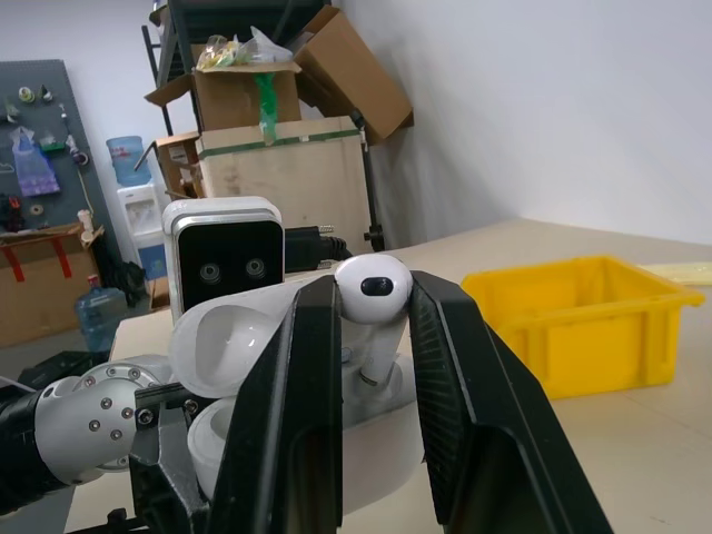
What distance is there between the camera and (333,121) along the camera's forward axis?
111.1 centimetres

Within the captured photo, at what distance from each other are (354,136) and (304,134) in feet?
0.461

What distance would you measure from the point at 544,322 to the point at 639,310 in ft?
0.252

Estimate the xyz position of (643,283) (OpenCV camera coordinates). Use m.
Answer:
(0.267, 0.015, 0.394)

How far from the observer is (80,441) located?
20.7 cm

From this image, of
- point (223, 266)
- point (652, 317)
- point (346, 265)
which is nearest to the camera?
point (346, 265)

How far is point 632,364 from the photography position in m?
0.349

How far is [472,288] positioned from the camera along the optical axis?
0.438 metres

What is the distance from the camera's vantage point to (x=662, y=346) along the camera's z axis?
1.132ft

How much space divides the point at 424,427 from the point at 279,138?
1051 mm

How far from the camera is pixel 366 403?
10.0cm

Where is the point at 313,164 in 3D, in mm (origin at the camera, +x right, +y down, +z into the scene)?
(-90, -258, 1105)

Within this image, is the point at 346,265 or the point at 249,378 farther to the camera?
the point at 346,265

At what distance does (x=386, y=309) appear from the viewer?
0.093 m

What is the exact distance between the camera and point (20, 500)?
8.35 inches

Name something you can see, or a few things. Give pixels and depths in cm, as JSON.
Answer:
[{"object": "earbud", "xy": [373, 293], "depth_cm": 9.3}, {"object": "open case", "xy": [228, 345], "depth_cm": 11.4}]

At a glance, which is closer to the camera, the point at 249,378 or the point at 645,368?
the point at 249,378

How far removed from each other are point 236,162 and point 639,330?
88.9 centimetres
